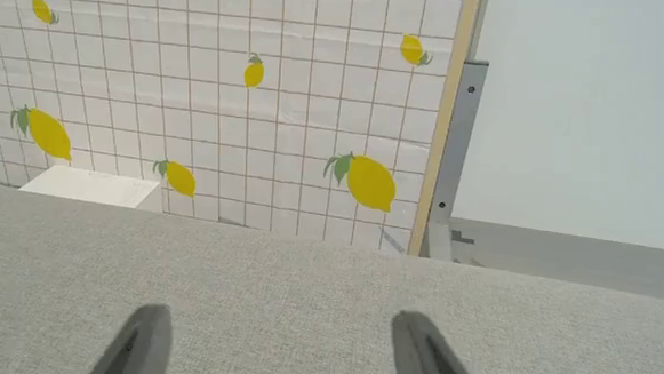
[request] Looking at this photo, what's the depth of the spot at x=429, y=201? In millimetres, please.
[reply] ~949 millimetres.
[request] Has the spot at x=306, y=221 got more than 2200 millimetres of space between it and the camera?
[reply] No.
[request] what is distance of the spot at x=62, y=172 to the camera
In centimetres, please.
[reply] ~102.8 centimetres.
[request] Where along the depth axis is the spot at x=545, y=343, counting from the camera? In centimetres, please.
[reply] ~36.5 centimetres.
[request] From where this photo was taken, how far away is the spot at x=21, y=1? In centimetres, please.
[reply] ~92.7 centimetres.
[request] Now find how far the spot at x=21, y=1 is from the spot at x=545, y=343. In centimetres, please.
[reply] ~94.9 centimetres.
